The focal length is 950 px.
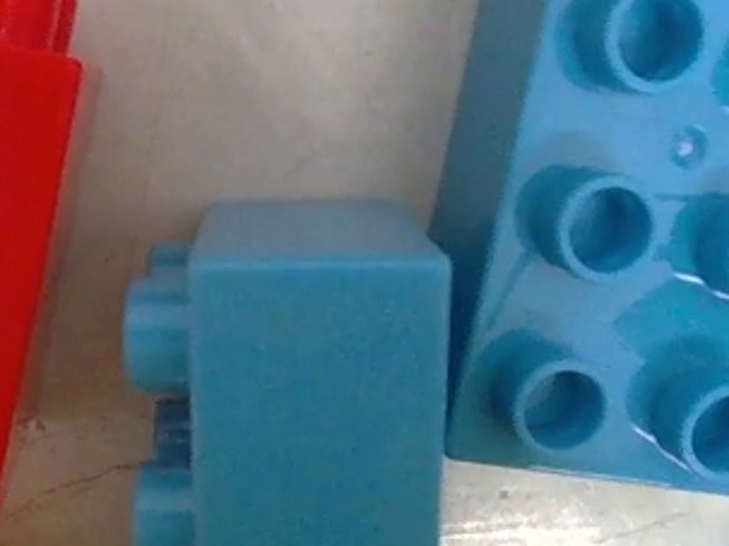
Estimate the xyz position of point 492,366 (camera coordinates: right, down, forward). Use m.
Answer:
(0.011, 0.008, 0.086)

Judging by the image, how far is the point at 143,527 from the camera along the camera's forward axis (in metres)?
0.074

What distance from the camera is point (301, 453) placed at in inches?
2.77

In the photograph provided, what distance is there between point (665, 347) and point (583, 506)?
3.2cm

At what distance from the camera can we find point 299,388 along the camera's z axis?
0.069 m

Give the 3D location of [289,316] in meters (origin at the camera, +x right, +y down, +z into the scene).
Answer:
(-0.006, 0.003, 0.068)

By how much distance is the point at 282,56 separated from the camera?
9.6 centimetres

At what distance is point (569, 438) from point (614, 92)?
1.20 inches

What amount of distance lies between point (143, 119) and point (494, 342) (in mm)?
41

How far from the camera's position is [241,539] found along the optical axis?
0.071 meters

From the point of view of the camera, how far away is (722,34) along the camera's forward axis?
85 mm

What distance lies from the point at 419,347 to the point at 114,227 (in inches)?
1.60

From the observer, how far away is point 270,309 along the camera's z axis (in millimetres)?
68

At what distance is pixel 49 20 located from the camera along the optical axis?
6.8cm

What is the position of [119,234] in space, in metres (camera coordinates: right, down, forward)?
(-0.025, -0.004, 0.096)

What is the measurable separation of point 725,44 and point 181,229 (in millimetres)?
53

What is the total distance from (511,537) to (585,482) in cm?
1.1

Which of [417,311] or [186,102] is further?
[186,102]

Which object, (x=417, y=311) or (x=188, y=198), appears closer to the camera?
(x=417, y=311)

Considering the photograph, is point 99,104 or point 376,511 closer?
point 376,511

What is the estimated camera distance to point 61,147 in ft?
0.208
